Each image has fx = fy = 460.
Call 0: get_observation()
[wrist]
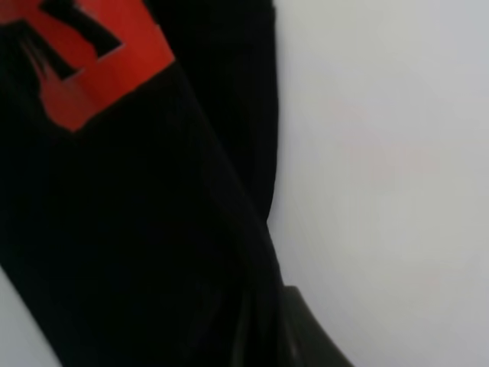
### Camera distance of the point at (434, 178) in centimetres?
27.9 cm

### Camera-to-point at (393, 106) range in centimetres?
25.6 cm

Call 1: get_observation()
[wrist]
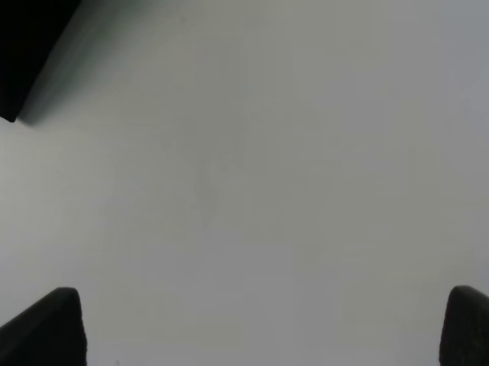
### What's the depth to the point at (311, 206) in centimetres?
29.0 cm

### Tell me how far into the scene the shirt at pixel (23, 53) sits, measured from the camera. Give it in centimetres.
28.8 cm

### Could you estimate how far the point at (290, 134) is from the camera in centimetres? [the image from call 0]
24.4 cm

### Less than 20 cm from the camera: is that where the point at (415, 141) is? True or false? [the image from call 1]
false

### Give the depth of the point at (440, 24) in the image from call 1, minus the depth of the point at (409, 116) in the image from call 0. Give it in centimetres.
4.0 cm

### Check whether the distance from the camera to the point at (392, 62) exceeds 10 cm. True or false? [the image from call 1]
true

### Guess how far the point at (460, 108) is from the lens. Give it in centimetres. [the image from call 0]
26.9 cm

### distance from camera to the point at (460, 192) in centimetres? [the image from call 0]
28.9 cm

